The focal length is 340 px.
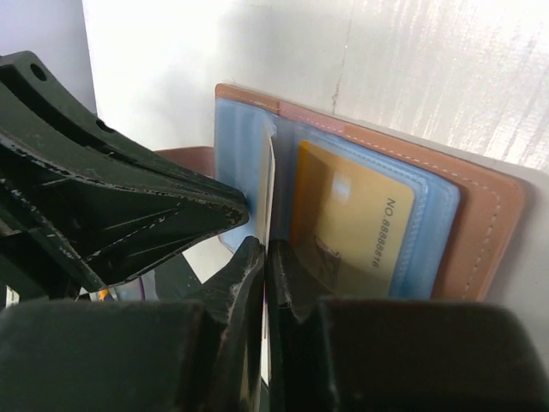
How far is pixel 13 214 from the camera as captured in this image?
125mm

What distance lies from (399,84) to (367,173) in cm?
2.8

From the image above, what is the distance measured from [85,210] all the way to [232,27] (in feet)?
0.378

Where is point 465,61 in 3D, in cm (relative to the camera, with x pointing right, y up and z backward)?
(4.9, 3.6, -8.4)

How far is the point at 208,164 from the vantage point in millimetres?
223

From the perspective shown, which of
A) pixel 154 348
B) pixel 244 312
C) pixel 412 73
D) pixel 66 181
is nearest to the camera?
pixel 154 348

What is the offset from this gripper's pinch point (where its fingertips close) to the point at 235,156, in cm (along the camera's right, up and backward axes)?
(-1.7, 4.4, -3.2)

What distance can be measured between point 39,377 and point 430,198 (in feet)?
0.302

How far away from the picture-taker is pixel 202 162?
222 mm

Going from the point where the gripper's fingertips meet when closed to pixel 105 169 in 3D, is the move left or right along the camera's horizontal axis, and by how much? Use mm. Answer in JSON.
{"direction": "left", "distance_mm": 66}

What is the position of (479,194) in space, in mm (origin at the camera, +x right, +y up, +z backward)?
(53, 2, -85)

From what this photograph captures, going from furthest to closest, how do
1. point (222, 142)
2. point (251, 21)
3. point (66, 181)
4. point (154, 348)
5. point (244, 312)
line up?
point (222, 142) → point (251, 21) → point (66, 181) → point (244, 312) → point (154, 348)

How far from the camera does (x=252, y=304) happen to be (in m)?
0.082

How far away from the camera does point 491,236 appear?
8.5cm

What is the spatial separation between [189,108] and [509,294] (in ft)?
0.706

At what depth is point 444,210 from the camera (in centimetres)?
9.0

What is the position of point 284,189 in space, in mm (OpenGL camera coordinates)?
(5, 6, -150)

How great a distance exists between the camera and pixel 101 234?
0.158 m

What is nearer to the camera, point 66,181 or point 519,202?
point 519,202

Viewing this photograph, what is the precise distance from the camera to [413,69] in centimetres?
9.6

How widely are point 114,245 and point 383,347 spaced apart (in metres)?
0.158

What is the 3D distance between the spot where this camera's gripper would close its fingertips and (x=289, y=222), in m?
0.014

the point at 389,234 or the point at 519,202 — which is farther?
the point at 389,234

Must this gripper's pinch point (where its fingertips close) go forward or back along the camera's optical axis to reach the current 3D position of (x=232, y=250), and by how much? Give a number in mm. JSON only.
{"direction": "forward", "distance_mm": 60}

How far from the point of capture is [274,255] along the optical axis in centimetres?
11.8

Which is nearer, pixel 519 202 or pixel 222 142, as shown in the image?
pixel 519 202

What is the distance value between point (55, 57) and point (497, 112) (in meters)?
0.708
